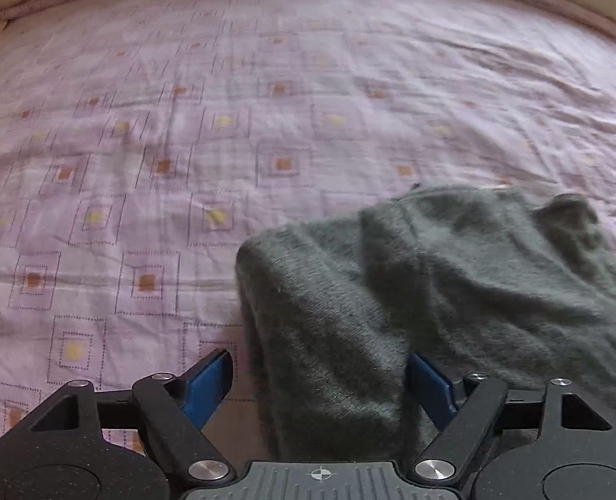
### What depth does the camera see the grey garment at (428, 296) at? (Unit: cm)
Roughly 15.6 cm.

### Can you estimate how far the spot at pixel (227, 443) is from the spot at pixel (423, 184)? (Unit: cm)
~18.7 cm

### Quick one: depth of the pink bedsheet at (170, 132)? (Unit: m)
Looks like 0.253 m.

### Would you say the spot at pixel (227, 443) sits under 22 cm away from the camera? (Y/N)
Y.

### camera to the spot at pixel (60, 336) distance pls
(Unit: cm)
The spot at pixel (60, 336) sits about 16.8 cm away.

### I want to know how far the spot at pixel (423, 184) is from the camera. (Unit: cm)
Depth: 23.7 cm.

